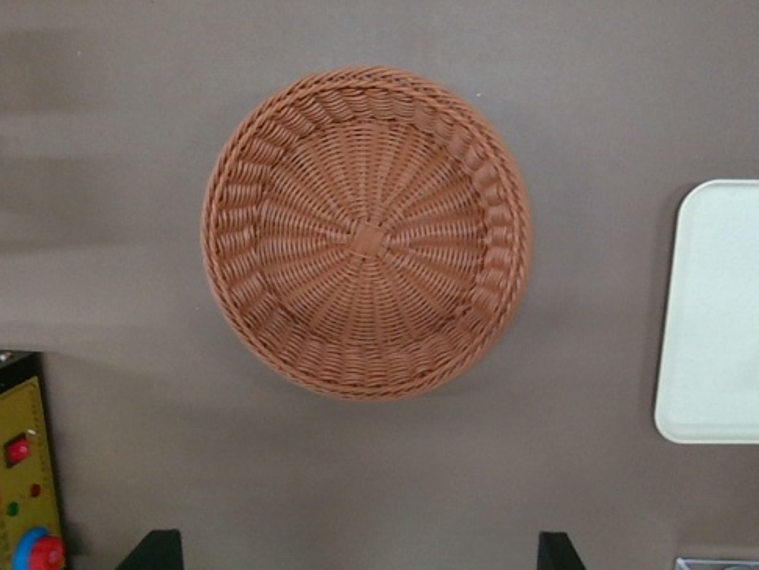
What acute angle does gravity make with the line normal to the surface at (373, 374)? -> 51 deg
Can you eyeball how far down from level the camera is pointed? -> 79 deg
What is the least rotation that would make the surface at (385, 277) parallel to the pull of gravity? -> 88 deg
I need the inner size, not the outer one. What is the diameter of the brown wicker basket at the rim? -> 273 millimetres
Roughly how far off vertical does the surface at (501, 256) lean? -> 28 deg
